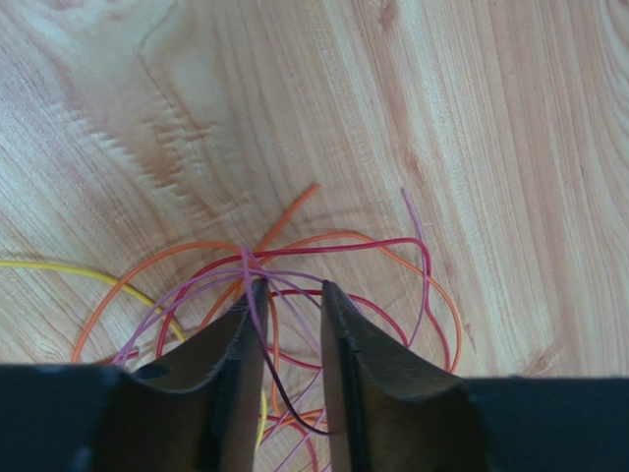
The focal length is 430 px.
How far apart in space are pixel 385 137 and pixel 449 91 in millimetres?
32

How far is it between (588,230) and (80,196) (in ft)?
0.784

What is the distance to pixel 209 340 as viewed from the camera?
0.297ft

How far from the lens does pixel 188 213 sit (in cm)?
14.4

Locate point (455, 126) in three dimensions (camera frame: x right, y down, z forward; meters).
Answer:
(0.057, -0.045, 0.175)

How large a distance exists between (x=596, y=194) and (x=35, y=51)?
0.248 meters

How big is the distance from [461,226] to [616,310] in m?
0.144

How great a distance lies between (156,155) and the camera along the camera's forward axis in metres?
0.135

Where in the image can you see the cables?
(247, 260)

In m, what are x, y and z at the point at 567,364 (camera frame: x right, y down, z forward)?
(0.152, 0.077, 0.259)

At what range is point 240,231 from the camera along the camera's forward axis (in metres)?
0.153

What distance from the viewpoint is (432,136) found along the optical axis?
0.173 m

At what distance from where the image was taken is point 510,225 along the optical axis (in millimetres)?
205

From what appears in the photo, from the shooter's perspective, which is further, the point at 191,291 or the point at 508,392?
the point at 191,291

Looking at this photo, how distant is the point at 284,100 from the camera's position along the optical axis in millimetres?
145

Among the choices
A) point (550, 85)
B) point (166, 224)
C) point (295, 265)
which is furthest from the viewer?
point (550, 85)

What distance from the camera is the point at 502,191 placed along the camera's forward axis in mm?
196

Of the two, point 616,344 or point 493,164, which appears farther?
point 616,344
